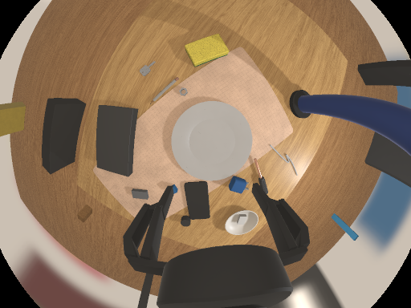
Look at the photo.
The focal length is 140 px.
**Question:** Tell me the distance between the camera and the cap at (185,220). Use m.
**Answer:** Approx. 0.431 m.

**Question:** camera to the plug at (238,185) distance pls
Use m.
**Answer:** Approx. 0.385 m.

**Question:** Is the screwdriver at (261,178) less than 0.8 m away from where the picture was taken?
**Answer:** Yes.

